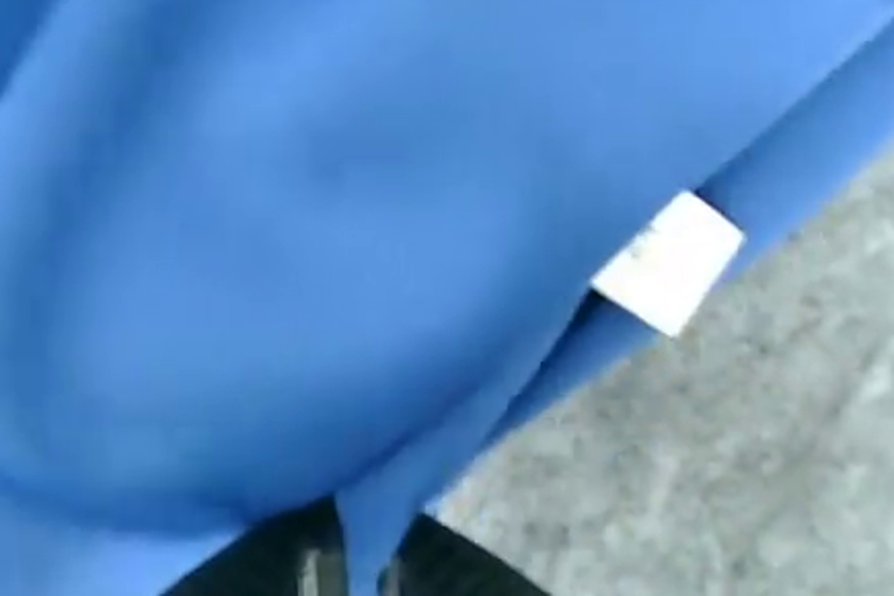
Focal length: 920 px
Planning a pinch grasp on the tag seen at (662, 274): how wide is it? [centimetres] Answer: Approximately 1.6 centimetres.
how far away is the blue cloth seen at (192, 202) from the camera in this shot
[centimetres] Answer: Roughly 12.3 centimetres.
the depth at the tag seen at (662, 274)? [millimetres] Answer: 120 millimetres, roughly.
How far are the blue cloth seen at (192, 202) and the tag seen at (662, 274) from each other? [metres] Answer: About 0.062 metres.
